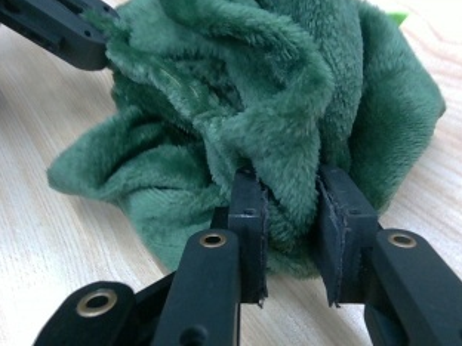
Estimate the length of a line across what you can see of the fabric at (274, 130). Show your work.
Actual span ≈ 12.2 cm
Edge pixels: (107, 121), (428, 140)
Span in the image = √((428 - 107)² + (140 - 121)²) = 322 px
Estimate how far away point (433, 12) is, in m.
0.179
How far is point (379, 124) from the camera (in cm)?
11.0
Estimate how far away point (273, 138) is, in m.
0.080
